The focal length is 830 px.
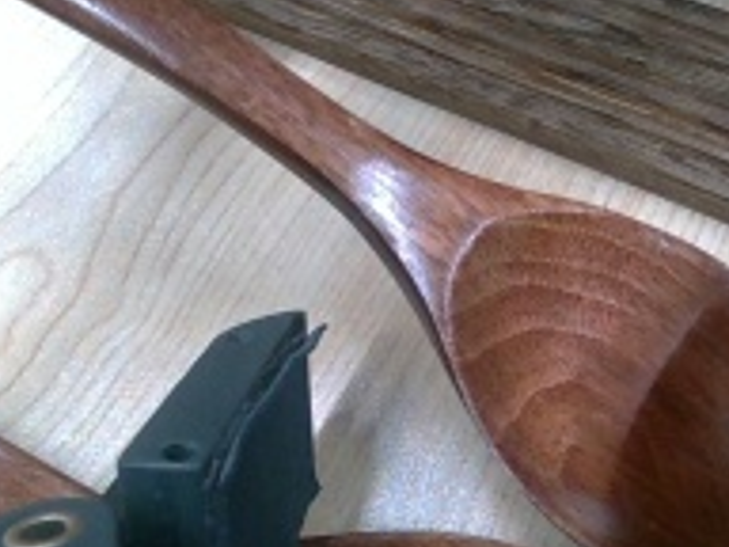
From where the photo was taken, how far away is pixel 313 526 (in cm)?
10.6

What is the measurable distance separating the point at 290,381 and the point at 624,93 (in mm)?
82

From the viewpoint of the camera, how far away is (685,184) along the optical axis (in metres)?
0.124

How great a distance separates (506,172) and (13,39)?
0.094 metres

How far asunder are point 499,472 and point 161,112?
0.288 ft

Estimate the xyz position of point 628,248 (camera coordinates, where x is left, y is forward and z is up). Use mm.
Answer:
(-32, 98, 3)

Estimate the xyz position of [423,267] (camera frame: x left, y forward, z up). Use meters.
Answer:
(-0.007, 0.095, 0.001)

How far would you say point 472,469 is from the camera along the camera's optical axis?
10.7 cm

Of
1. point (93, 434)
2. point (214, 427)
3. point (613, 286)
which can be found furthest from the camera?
point (93, 434)

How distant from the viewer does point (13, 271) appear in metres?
0.133

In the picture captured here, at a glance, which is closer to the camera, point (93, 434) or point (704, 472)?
point (704, 472)

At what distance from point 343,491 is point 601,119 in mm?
72

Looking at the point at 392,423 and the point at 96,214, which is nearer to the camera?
the point at 392,423

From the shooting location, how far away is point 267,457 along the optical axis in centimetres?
7.7

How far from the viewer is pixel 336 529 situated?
0.106 meters

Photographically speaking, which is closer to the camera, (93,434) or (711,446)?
(711,446)

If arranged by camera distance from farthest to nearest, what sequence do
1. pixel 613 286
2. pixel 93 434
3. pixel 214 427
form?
1. pixel 93 434
2. pixel 613 286
3. pixel 214 427

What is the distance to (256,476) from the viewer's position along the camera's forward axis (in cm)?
7.4

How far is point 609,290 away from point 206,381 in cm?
4.8

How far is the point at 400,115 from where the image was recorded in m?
0.142

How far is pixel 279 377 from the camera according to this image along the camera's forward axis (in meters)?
0.082

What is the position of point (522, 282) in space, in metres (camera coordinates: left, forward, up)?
(-0.019, 0.096, -0.001)

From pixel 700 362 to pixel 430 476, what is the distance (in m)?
0.038
